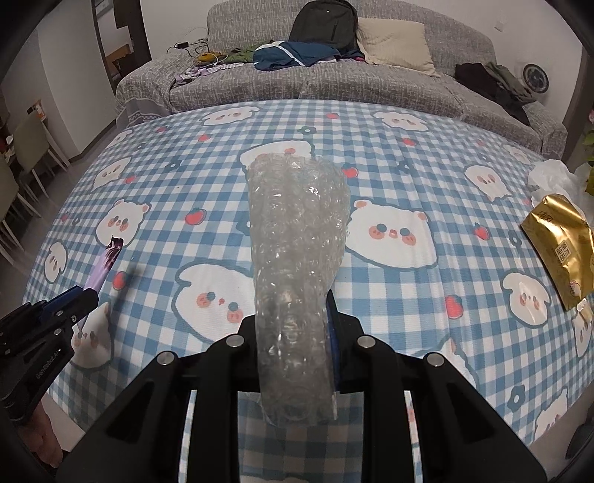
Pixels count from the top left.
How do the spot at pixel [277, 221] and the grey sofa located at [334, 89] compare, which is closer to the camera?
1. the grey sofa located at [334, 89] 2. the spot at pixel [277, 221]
2
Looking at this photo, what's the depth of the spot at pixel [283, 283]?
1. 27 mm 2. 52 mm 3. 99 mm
3
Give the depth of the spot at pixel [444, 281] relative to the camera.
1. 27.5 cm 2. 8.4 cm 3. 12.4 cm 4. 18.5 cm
4
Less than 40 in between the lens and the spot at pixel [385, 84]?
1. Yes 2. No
1
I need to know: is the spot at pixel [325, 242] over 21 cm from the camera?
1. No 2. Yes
1
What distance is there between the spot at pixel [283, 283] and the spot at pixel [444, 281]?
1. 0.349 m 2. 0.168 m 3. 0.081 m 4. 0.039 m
2
